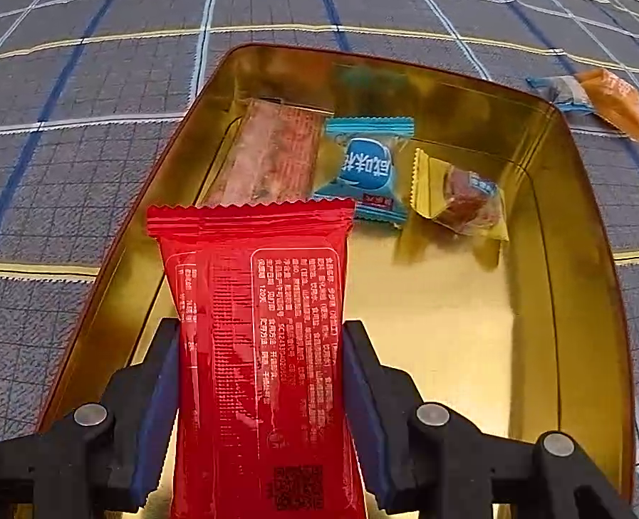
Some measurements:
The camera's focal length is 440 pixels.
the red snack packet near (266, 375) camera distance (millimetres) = 105
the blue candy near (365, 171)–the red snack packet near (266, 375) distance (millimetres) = 116
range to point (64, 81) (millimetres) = 258
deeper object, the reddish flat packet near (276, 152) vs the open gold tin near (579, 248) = reddish flat packet
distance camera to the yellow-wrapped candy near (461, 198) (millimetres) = 190
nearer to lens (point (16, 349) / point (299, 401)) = point (299, 401)
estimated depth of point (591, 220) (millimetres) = 161
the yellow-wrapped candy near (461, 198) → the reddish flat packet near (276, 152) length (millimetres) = 87
